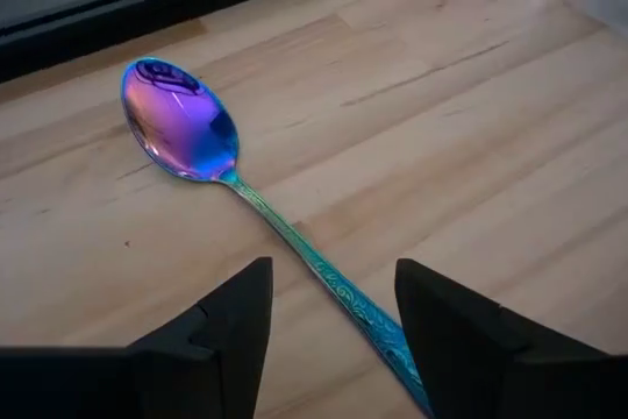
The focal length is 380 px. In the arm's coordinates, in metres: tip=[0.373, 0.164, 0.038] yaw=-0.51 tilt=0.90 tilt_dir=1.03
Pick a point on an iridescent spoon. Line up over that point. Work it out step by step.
Iridescent spoon: pixel (182, 122)
Going straight down, the gripper lands at: (326, 318)
Gap right in the image ≈ -0.065 m
Gap up in the image ≈ 0.078 m
Image right, in the arm's axes = (cos(yaw), sin(yaw)) = (cos(-0.51), sin(-0.51)) = (0.873, -0.488)
Image up, in the arm's axes = (-sin(yaw), cos(yaw)) = (0.488, 0.873)
Move = gap right · image right + gap up · image up = -0.065 · (0.873, -0.488) + 0.078 · (0.488, 0.873) = (-0.019, 0.100) m
Goal = tip + move = (0.373, 0.164) + (-0.019, 0.100) = (0.354, 0.264) m
Distance to move = √((-0.019)² + 0.100²) = 0.102 m
Lined up already (within 0.02 m)? 0.102 ≥ 0.02, so no
